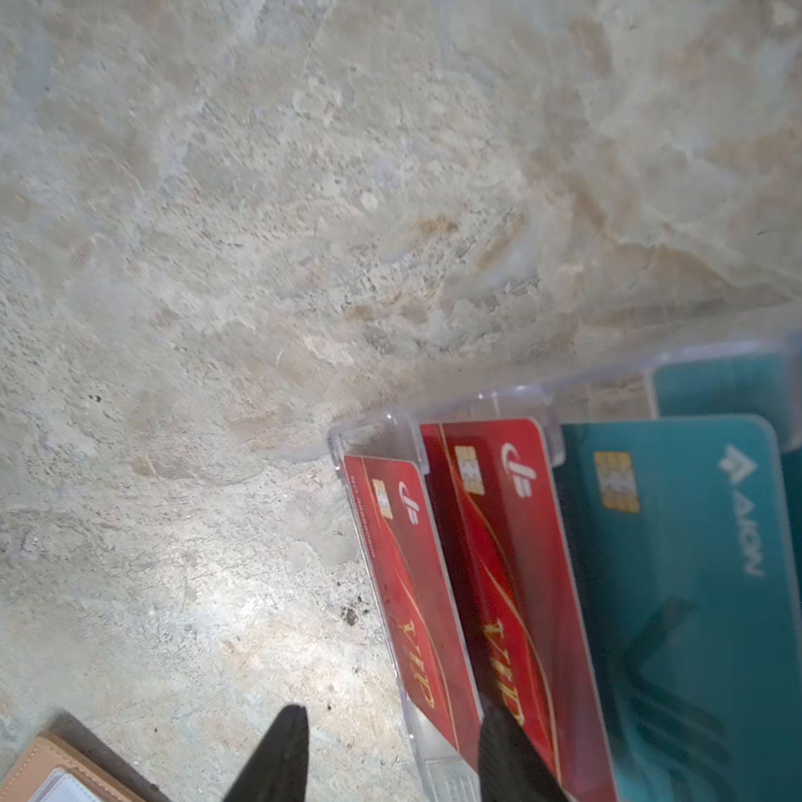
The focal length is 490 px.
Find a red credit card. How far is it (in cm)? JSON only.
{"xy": [397, 525], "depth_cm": 13.7}
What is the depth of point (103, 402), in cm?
17.1
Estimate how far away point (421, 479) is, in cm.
11.7
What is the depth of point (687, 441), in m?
0.074
